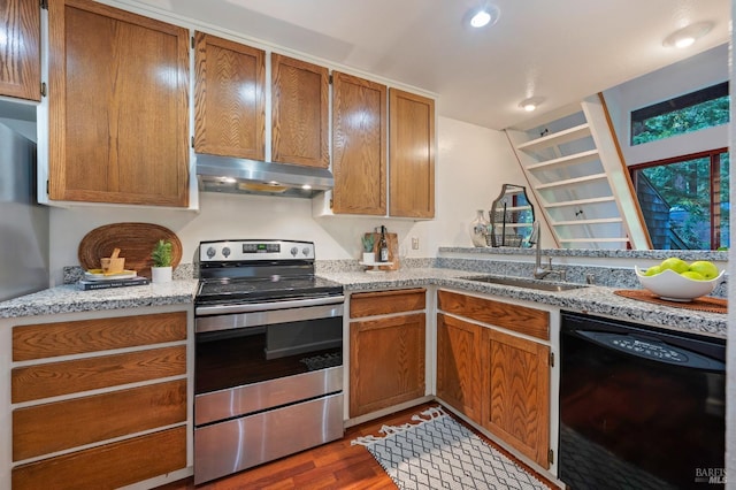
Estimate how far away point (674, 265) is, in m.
1.30
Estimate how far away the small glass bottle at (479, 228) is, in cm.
284.8
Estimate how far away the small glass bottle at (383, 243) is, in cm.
248.4
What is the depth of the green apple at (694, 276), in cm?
122.2
